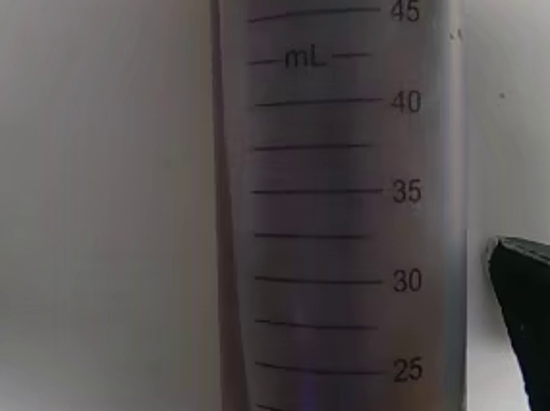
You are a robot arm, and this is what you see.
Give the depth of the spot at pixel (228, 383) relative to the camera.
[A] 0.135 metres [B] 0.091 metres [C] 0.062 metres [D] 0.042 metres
B
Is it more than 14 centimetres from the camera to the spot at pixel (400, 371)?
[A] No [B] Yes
A
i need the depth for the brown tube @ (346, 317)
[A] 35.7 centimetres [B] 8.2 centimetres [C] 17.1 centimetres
B
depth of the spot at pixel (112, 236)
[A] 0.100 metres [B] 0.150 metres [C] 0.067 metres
A
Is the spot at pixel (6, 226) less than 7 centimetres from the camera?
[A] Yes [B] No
B
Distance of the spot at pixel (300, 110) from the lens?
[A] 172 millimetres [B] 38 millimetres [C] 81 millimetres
C
